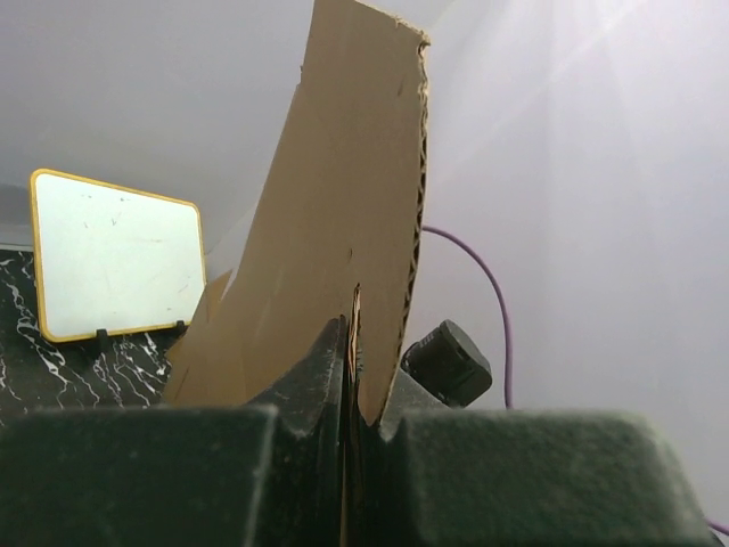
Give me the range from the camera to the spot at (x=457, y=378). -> 401 millimetres
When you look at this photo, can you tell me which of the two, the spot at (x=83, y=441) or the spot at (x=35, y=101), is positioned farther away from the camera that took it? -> the spot at (x=35, y=101)
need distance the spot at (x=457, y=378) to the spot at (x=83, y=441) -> 393 millimetres
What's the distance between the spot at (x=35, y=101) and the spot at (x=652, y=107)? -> 821 millimetres
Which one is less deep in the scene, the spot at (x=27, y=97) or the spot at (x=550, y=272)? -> the spot at (x=27, y=97)
